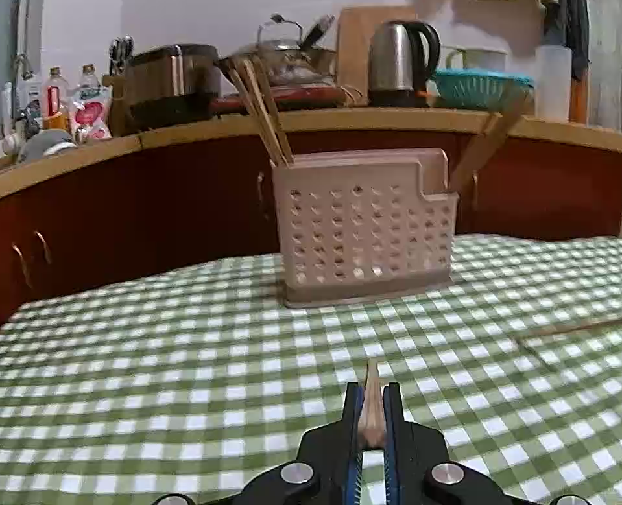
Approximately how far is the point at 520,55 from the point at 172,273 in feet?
3.912

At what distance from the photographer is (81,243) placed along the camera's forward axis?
73.4 centimetres

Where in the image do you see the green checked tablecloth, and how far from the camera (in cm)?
(113,397), 29.0 cm

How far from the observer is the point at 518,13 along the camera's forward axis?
0.998m

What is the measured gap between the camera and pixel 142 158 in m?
0.912

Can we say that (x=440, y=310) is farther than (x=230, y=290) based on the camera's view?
No

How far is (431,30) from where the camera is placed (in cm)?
79.9

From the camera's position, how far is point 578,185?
2.157 ft

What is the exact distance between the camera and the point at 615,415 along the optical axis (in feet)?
0.679

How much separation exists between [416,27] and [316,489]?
3.239 ft

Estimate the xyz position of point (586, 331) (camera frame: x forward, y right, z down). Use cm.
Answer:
(31.3, 26.2, 7.1)

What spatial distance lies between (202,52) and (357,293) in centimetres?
93.3

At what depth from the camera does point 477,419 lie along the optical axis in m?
0.236

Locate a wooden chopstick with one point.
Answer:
[373,408]

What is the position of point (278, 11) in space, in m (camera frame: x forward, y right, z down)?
(1.227, -0.145, -0.851)

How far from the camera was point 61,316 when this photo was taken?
1.439 ft

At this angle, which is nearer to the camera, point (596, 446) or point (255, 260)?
point (596, 446)

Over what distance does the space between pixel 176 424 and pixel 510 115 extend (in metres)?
0.392

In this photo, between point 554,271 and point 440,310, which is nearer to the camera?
point 440,310
